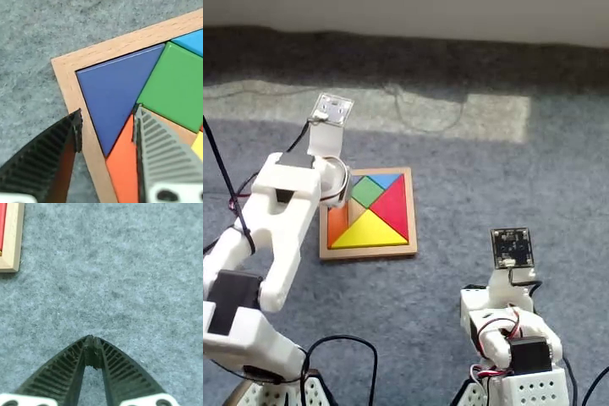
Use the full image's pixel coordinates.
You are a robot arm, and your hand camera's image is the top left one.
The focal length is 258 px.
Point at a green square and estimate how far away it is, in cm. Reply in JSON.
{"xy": [182, 85], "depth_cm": 13.0}
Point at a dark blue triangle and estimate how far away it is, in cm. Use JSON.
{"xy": [113, 85], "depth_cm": 13.2}
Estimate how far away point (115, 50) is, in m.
0.132
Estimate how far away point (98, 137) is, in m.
0.137
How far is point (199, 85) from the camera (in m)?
0.130
